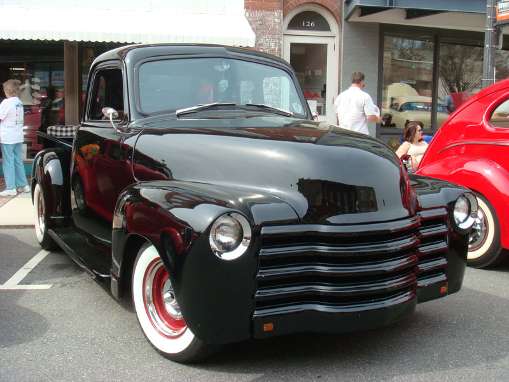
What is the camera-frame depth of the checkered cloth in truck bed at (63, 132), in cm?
602.0
